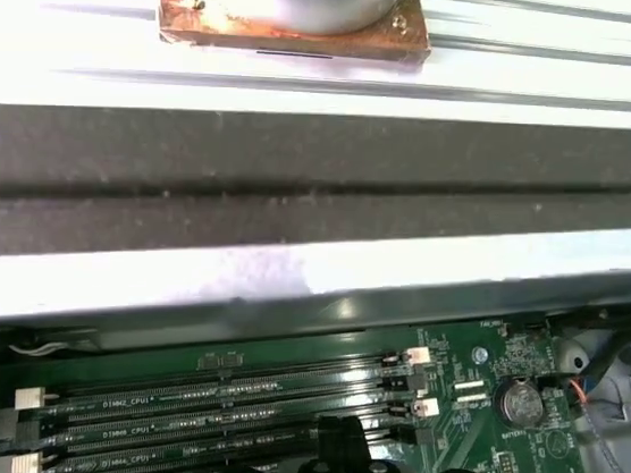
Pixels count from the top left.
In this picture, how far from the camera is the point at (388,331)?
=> That's 19.9 cm.
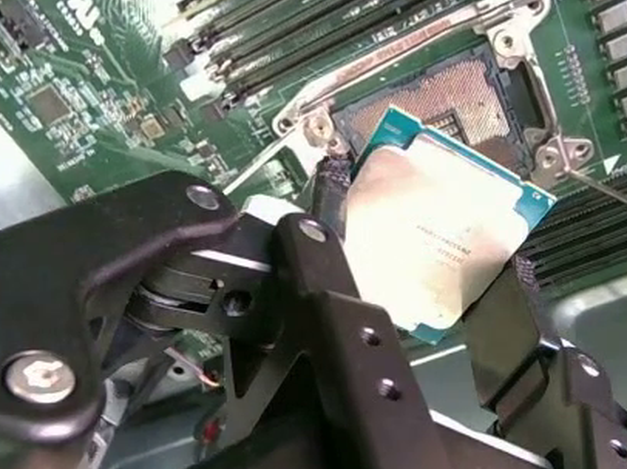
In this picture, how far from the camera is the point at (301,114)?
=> That's 22.1 cm.
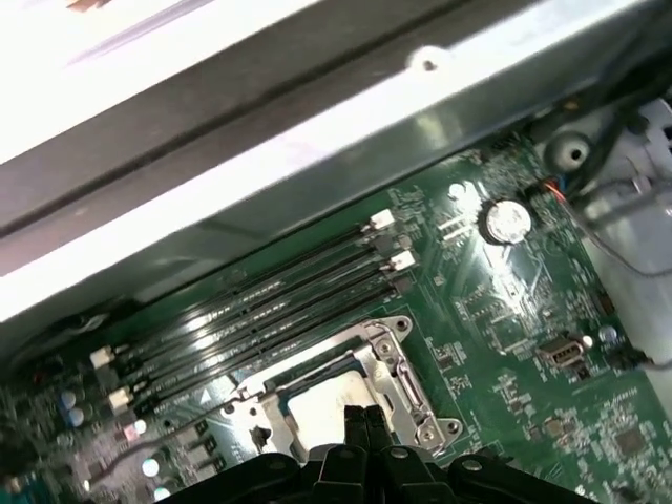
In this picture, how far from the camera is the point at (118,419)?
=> That's 20.4 cm.
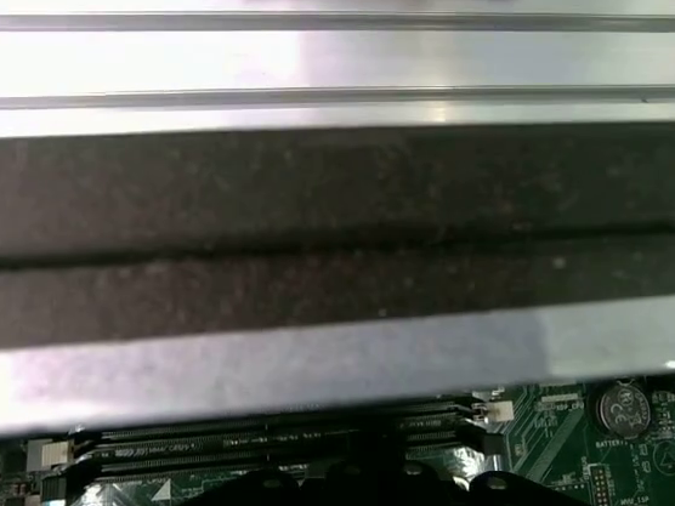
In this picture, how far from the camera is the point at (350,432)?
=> That's 17.1 cm.
